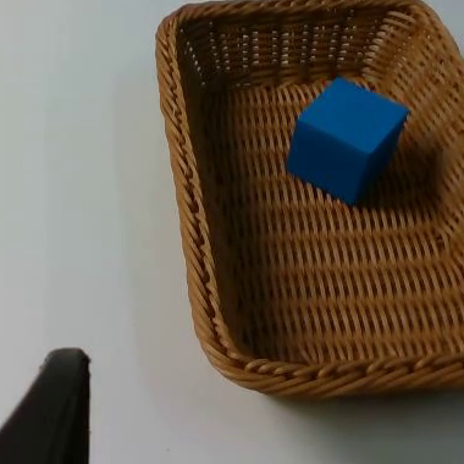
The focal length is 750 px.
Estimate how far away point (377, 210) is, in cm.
49.1
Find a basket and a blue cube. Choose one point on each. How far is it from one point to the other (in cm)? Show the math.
Basket: at (189, 183), depth ~ 43.9 cm
Blue cube: at (347, 139), depth ~ 45.8 cm
Offset across the image ~ 10.1 cm
Depth offset = 45.8 - 43.9 = 1.9 cm
Straight-line distance = sqrt(offset across the image**2 + depth offset**2) = sqrt(10.1**2 + 1.9**2) = 10.3 cm
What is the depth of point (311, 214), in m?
0.49
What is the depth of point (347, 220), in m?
0.49
